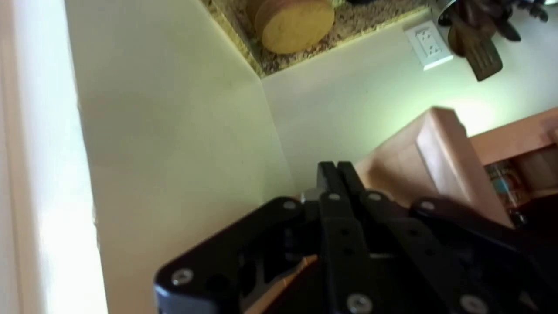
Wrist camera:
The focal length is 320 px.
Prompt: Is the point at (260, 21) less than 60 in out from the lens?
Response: Yes.

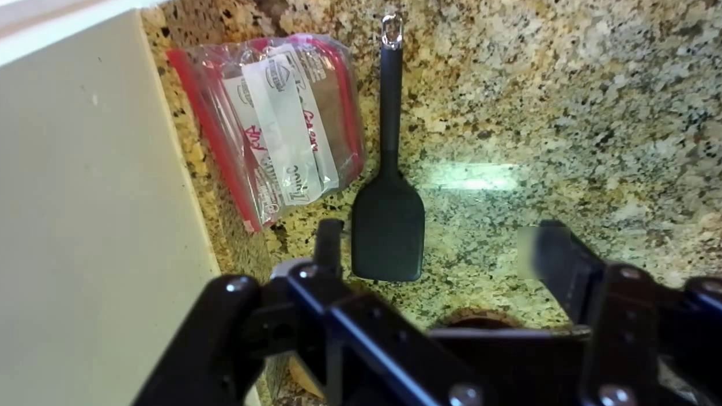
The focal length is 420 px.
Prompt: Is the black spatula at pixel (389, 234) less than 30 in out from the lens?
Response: Yes.

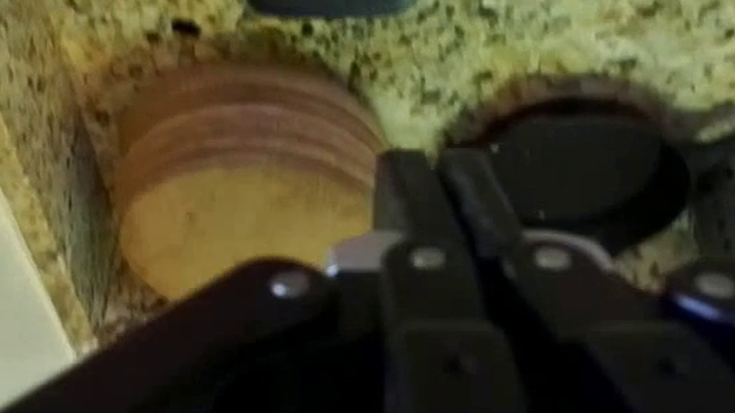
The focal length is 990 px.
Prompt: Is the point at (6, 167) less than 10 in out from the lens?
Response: No.

